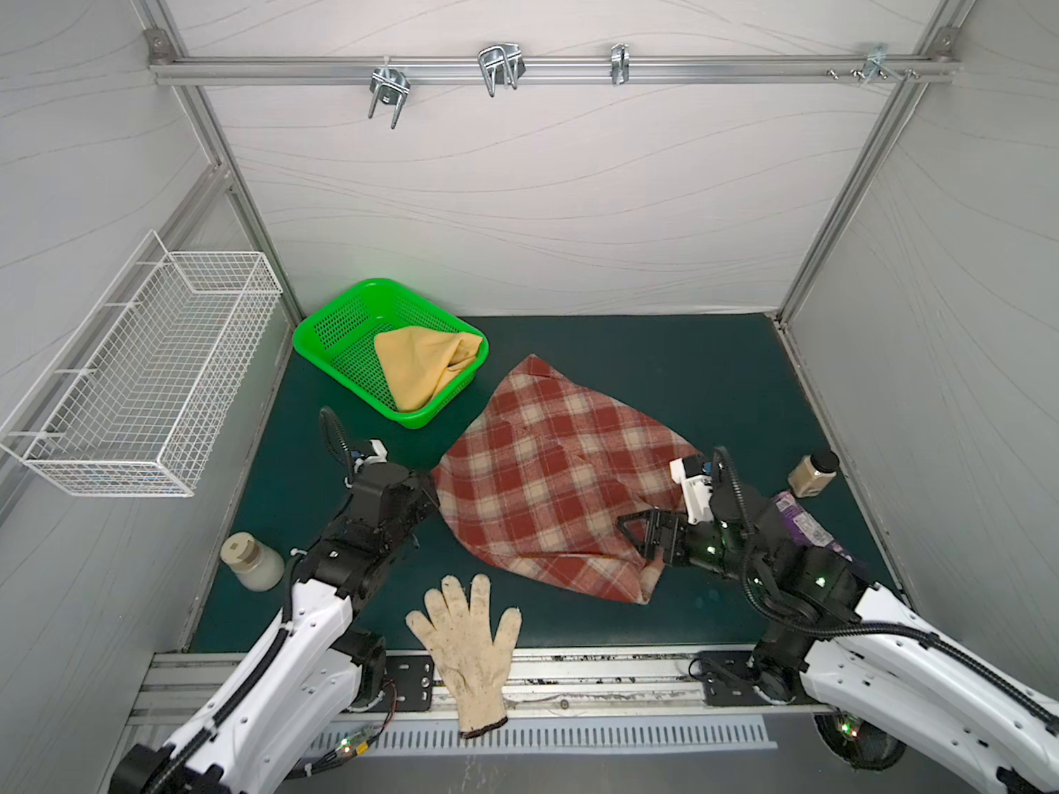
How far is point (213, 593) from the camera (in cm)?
83.6
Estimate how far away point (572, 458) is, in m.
0.972
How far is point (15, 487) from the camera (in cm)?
54.0
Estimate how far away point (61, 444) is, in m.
0.590
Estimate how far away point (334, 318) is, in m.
1.139
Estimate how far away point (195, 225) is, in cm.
84.0
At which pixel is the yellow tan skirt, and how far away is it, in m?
(421, 358), 1.075 m
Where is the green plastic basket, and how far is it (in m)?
(341, 338), 1.176 m
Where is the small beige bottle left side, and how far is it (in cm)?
(245, 555), 76.4 cm
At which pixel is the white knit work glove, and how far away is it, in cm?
(472, 657), 76.8 cm
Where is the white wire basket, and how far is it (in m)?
(134, 399), 0.696 m
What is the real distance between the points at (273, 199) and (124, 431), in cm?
54.7
